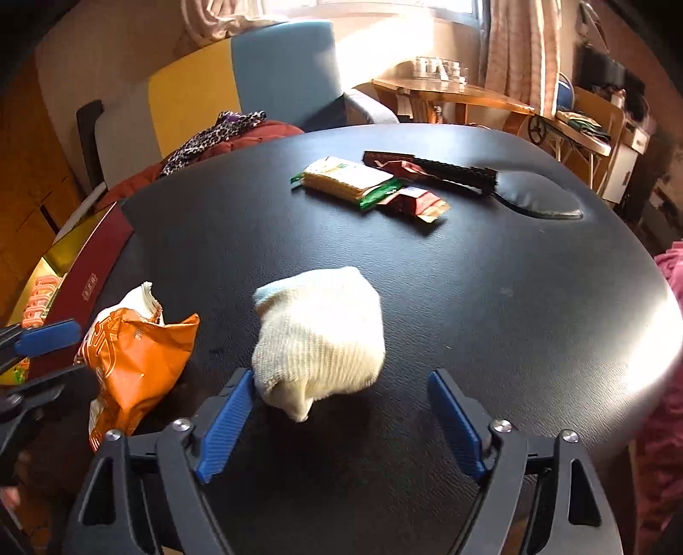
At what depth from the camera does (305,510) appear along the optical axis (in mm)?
96

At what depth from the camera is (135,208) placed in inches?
13.65

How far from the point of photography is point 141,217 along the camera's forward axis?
31.3cm

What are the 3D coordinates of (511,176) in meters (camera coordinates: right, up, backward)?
(0.230, 0.166, -0.271)

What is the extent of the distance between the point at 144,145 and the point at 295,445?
121.2cm

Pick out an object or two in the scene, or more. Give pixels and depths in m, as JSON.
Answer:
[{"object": "rolled cream sock", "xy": [318, 337], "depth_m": 0.103}, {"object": "bag", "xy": [136, 363], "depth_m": 0.107}]

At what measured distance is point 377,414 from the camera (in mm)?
124

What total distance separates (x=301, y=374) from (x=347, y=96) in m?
0.929

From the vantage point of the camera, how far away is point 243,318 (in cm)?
17.0

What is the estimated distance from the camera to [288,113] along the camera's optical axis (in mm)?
761

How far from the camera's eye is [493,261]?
0.179 metres

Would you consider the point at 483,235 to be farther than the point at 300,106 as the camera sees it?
No

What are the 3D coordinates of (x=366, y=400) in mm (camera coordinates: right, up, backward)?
(13, -53, -129)

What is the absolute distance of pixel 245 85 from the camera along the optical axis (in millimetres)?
659

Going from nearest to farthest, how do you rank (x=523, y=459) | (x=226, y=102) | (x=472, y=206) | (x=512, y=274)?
(x=523, y=459), (x=512, y=274), (x=472, y=206), (x=226, y=102)

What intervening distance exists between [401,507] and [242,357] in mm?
124

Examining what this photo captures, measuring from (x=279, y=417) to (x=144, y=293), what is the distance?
12.3 centimetres

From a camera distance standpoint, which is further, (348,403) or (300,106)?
(300,106)
